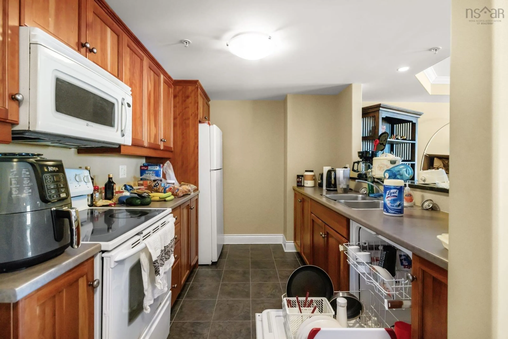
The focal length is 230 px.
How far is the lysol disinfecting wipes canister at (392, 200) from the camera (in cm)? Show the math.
Opposite edges: (394, 179), (393, 216)
Physical span ≈ 21.6 cm
Apparent span = √((394 - 393)² + (216 - 179)²) = 37 px
Distance from the camera = focal length · physical span / apparent span = 230 · 21.6 / 37 = 134.3 cm
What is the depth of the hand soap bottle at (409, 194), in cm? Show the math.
Opposite edges: (408, 183), (408, 206)
Physical span ≈ 16.9 cm
Apparent span = 206 - 183 = 23 px
Distance from the camera = focal length · physical span / apparent span = 230 · 16.9 / 23 = 169.0 cm
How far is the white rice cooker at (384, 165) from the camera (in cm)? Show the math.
Opposite edges: (372, 162), (401, 162)
Physical span ≈ 27.8 cm
Apparent span = 401 - 372 = 29 px
Distance from the camera = focal length · physical span / apparent span = 230 · 27.8 / 29 = 220.5 cm
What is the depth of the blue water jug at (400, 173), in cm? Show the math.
Opposite edges: (385, 170), (414, 174)
Physical span ≈ 24.4 cm
Apparent span = √((414 - 385)² + (174 - 170)²) = 29 px
Distance from the camera = focal length · physical span / apparent span = 230 · 24.4 / 29 = 193.5 cm
